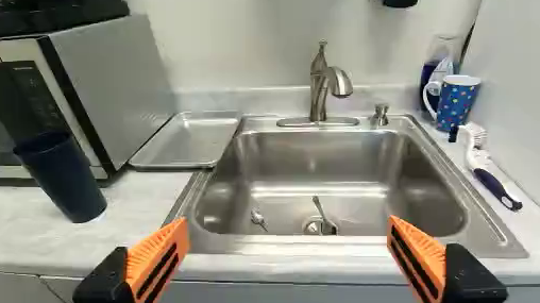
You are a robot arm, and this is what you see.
closer one? the metal faucet seen at (321,88) / the dark blue cup seen at (62,180) The dark blue cup.
How do the blue dotted mug seen at (456,99) and the brush seen at (489,175) compare, which is closer to the camera? The brush.
I'd like the distance from the camera to the metal tray seen at (188,139). About 75.1 centimeters.
What's the physical length of the dark blue cup seen at (62,180)? About 18.0 centimeters.
What distance is the sink seen at (308,180) from the camera at? About 84.6 centimeters.
